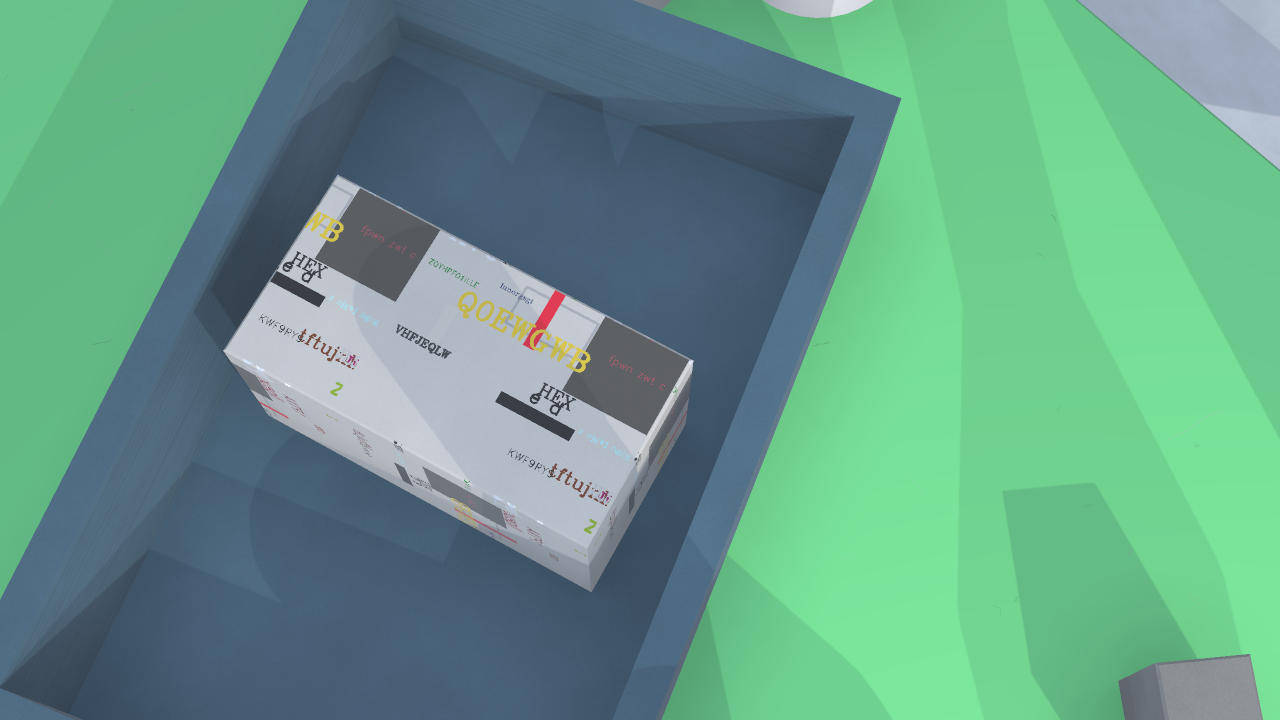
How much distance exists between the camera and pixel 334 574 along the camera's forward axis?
24.70 inches

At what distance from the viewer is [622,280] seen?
661 millimetres

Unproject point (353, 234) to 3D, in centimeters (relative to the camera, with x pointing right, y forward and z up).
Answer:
(-9.3, 58.2, 4.1)

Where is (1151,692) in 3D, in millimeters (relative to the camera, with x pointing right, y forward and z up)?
(166, 584, -108)

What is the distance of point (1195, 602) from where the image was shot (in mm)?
630

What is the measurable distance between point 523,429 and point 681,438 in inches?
3.75

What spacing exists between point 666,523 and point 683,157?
14.0 centimetres

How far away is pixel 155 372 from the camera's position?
574 millimetres

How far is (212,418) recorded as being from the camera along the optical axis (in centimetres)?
64.2

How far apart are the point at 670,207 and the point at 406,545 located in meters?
0.16

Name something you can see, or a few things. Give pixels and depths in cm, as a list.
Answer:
- box (463, 380): 56.8 cm

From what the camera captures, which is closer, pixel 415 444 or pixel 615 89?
pixel 415 444

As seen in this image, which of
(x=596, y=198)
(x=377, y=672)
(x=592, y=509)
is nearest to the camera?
(x=592, y=509)

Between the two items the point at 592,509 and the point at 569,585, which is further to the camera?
the point at 569,585

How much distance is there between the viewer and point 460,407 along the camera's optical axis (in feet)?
1.85

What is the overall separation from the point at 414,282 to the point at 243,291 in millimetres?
80

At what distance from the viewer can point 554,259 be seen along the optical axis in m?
0.66

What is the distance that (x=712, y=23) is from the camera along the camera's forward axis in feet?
2.28
